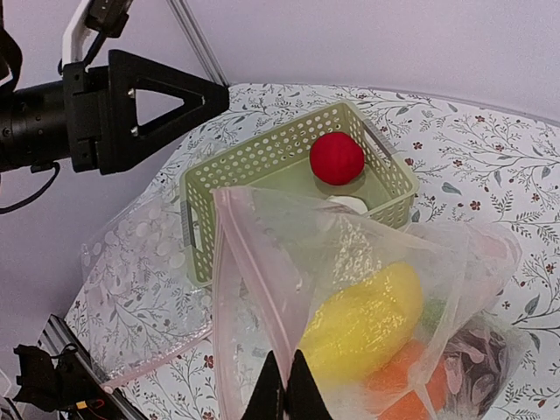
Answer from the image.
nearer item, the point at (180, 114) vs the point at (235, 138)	The point at (180, 114)
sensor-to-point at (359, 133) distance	43.5cm
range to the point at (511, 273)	29.3cm
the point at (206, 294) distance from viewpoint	41.5cm
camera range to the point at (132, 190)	64.1cm
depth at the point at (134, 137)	14.5cm
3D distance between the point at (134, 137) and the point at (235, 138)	47.0cm
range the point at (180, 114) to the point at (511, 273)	39.8cm
